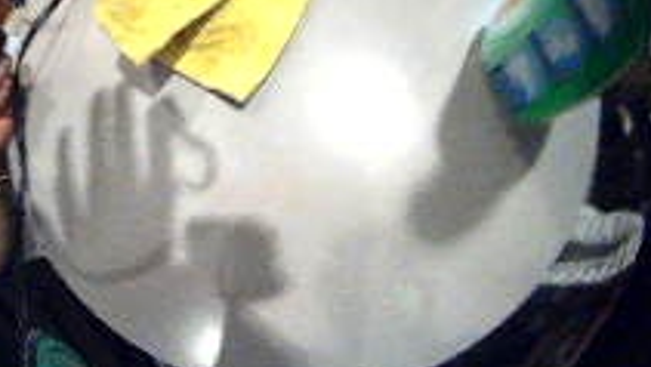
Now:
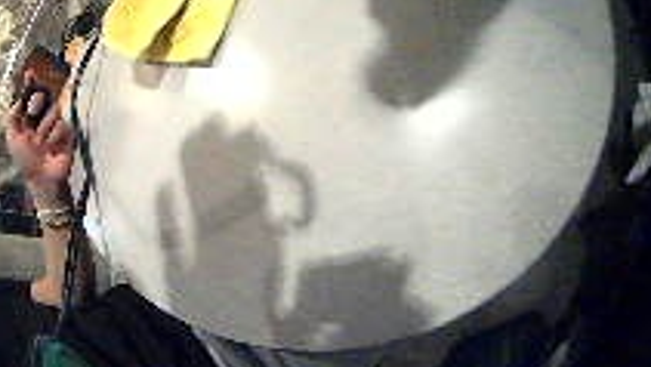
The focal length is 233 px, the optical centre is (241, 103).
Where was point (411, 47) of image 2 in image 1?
[454, 187]
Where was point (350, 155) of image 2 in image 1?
[369, 268]
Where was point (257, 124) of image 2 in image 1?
[285, 208]
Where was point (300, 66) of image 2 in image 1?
[353, 164]
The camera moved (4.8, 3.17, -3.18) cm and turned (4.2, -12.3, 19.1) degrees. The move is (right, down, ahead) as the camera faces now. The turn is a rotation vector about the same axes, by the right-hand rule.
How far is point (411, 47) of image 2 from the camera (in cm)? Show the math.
In image 1: (454, 187)
Lens distortion: too large to triangulate
Depth ≈ 8.6 cm
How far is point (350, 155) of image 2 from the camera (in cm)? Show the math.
In image 1: (369, 268)
Lens distortion: too large to triangulate
Depth ≈ 9.2 cm
